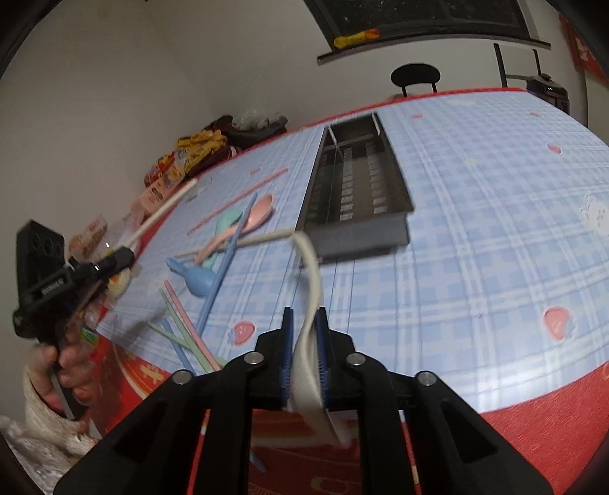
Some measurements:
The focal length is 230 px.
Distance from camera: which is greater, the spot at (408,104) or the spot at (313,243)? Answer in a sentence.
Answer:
Between the spot at (313,243) and the spot at (408,104), the one that lies farther from the camera is the spot at (408,104).
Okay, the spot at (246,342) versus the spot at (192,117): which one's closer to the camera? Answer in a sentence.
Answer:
Between the spot at (246,342) and the spot at (192,117), the one closer to the camera is the spot at (246,342).
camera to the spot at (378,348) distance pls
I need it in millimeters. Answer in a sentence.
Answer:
The spot at (378,348) is at a depth of 138 mm.
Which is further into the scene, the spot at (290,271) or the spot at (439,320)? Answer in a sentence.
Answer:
As for the spot at (290,271) and the spot at (439,320), the farther away is the spot at (290,271).
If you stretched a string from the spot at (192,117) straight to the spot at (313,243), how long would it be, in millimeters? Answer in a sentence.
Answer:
The 3D distance between the spot at (192,117) and the spot at (313,243) comes to 1366 mm.
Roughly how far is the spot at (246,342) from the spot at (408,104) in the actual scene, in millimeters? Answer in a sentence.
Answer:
From the spot at (246,342) to the spot at (408,104) it is 555 mm.
